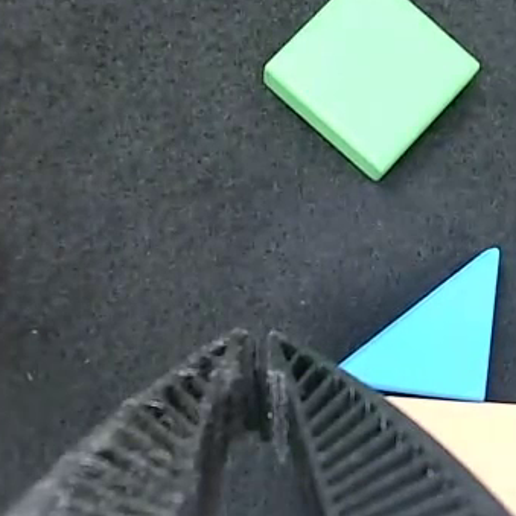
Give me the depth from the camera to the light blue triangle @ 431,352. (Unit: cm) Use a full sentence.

Seen from the camera, the light blue triangle @ 431,352 lies at a depth of 14.9 cm.

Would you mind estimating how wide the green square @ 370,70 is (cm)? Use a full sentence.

Width-wise, the green square @ 370,70 comes in at 3.6 cm.

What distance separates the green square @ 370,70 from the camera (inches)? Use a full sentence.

The camera sees the green square @ 370,70 at a depth of 6.2 in.

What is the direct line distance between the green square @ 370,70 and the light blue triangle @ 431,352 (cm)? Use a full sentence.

The 3D distance between the green square @ 370,70 and the light blue triangle @ 431,352 comes to 6.4 cm.

